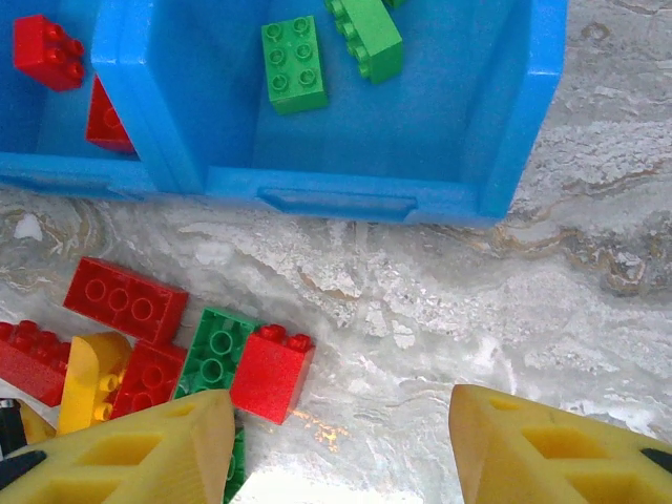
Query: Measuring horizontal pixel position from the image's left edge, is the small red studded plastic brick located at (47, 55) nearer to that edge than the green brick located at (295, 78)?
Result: yes
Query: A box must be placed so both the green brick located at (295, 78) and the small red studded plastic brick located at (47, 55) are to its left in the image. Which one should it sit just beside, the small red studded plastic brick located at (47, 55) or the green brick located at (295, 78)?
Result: the green brick
